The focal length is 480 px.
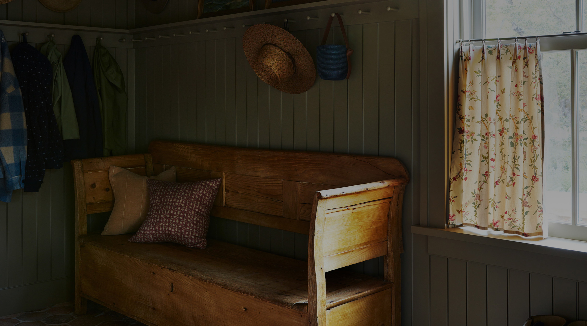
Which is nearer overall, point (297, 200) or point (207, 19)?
point (297, 200)

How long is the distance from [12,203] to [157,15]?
1.62 metres

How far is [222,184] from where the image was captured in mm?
2885

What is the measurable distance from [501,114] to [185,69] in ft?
6.82

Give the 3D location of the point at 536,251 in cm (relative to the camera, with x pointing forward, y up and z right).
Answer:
(187, -35, 95)

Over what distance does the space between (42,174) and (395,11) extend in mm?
2365

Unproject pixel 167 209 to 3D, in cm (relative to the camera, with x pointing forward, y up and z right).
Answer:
(272, -27, -72)

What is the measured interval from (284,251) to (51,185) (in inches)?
68.1

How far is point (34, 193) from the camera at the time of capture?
3.21 m

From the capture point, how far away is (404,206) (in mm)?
2244

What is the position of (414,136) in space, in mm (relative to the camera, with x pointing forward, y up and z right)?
(2189, 121, 553)

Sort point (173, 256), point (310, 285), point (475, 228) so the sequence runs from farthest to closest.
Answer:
point (173, 256), point (475, 228), point (310, 285)

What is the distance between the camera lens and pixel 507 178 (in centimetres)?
201

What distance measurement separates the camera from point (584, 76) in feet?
6.20

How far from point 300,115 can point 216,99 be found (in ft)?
2.30

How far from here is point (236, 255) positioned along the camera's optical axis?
2619mm

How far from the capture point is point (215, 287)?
2.17 m

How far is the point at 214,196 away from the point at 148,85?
1230mm

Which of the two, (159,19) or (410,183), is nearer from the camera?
(410,183)

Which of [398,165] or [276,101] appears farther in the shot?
[276,101]

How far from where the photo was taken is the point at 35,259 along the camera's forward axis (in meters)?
3.24

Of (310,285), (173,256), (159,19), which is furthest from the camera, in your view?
(159,19)

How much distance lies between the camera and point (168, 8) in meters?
3.38
